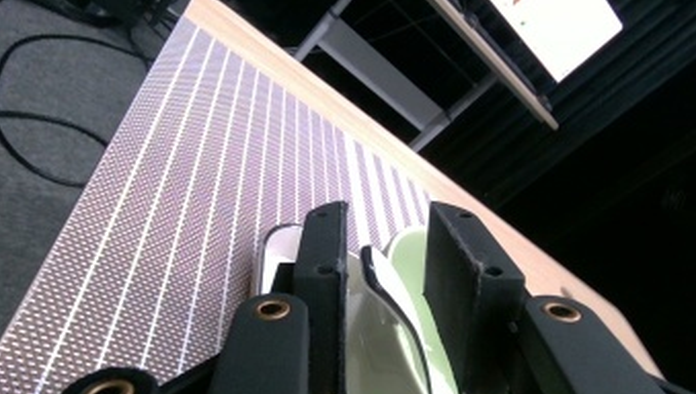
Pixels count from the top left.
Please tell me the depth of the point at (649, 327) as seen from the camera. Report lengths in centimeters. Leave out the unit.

144.3

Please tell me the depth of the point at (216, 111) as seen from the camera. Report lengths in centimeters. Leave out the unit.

27.4

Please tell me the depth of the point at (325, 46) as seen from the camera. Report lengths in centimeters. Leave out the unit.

197.8

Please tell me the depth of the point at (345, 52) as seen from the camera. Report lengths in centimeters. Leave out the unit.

199.6

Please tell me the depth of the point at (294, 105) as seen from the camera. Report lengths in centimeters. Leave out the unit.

35.7

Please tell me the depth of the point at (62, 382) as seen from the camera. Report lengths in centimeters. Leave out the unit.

12.8

